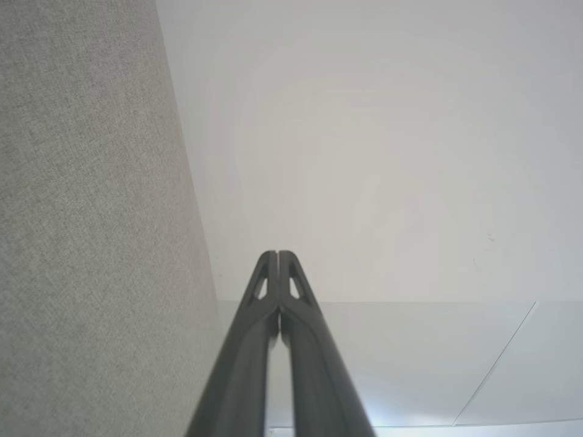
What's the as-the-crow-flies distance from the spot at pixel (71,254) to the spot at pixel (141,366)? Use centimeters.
about 13.4 centimeters

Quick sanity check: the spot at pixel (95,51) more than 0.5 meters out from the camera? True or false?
false

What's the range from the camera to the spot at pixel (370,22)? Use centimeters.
about 42.9 centimeters

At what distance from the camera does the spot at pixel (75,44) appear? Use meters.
about 0.167 meters

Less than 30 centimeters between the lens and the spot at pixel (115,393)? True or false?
true

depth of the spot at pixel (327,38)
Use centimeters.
about 43.7 centimeters

